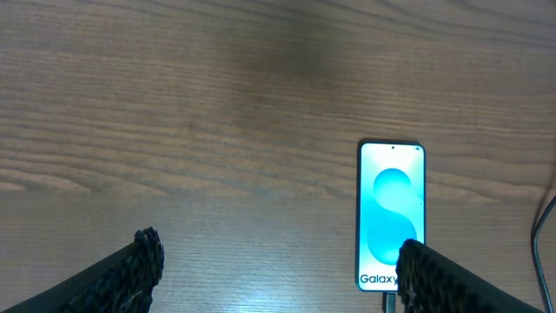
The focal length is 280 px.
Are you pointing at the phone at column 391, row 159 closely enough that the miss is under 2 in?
no
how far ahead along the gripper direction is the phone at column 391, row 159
8.0 in
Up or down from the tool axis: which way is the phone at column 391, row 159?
down
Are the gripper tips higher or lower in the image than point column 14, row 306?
higher
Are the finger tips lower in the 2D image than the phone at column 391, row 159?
yes
